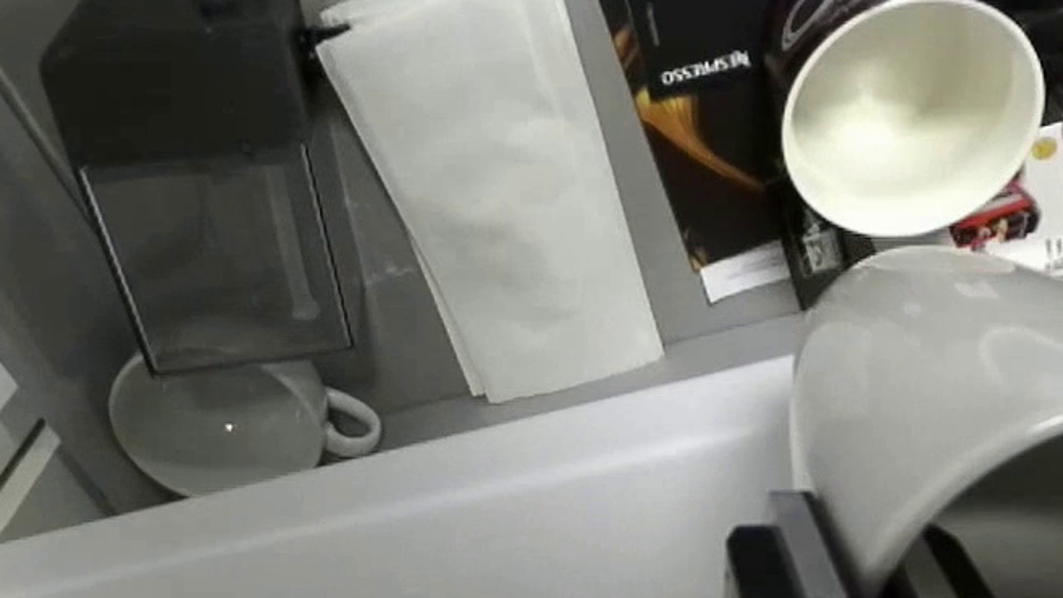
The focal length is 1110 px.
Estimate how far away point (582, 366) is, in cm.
54.2
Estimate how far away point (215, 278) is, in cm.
45.3
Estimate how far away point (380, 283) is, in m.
0.531
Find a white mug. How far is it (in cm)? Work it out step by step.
Pixel: (223, 430)
Opposite edges: (114, 424), (380, 434)
Size in the image = sqrt((380 - 114)^2 + (434 - 424)^2) = 266 px
True size: about 12.4 cm
Distance = focal length * true size / size in the image = 1110 * 12.4 / 266 = 51.7 cm
